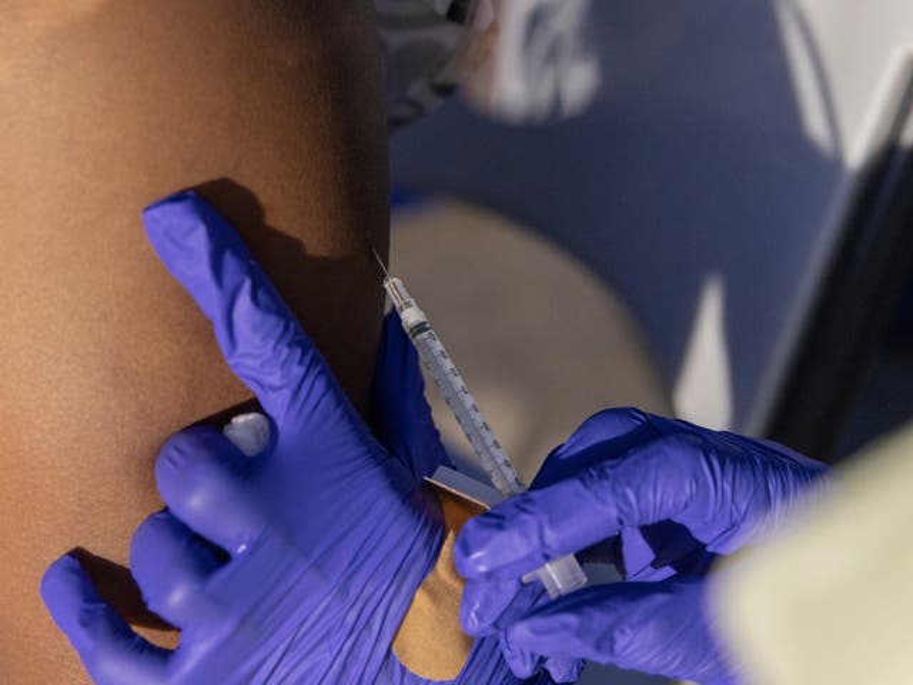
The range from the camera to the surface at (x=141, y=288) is thirty-four centimetres.
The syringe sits forty-one centimetres from the camera.
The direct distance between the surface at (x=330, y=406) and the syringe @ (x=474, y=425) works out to six centimetres.
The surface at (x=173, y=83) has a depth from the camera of thirty-three centimetres.
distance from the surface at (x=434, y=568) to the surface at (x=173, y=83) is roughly fourteen centimetres
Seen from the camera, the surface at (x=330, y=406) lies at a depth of thirty-six centimetres.
